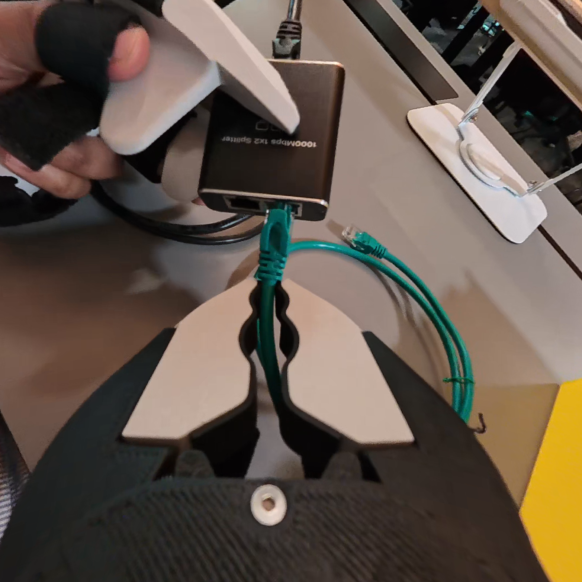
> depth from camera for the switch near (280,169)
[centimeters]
It's 11.6 centimeters away.
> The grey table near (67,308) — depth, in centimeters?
The depth is 15.1 centimeters.
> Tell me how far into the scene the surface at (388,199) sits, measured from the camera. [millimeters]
Estimated at 324 millimeters.
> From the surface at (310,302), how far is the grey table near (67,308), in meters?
I'd say 0.132 meters.
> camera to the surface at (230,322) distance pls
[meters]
I'd say 0.098 meters.
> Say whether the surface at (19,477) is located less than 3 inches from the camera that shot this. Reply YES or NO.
NO
